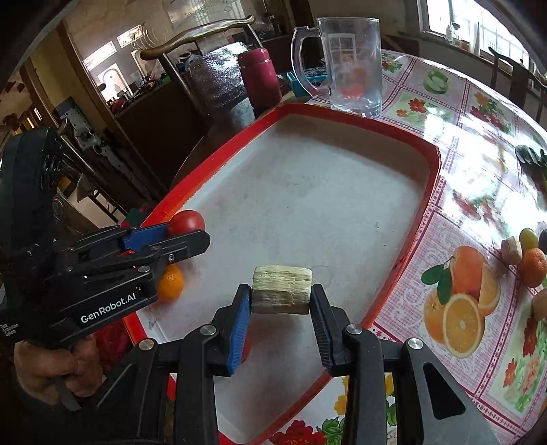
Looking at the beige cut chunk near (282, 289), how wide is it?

It's about 31 mm across.

